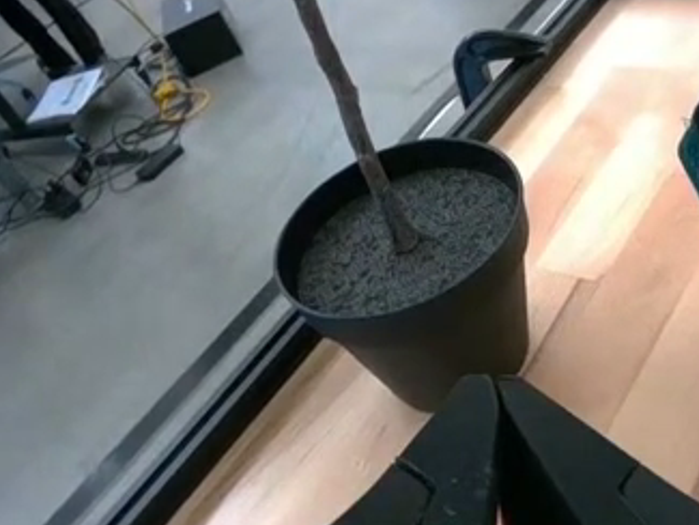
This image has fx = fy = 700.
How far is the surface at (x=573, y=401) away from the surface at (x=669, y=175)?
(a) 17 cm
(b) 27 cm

(a)

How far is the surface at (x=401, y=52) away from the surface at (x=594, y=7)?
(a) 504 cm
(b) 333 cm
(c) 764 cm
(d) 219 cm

(d)

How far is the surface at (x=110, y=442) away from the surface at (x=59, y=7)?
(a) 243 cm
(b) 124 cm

(a)

